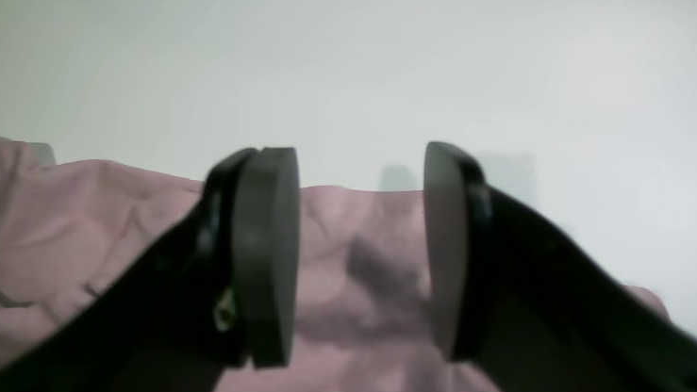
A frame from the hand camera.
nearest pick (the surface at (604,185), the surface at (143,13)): the surface at (604,185)
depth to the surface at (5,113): 31 cm
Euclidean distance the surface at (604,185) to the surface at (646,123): 4 cm
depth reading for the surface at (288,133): 30 cm
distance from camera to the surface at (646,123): 28 cm
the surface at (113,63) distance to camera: 32 cm
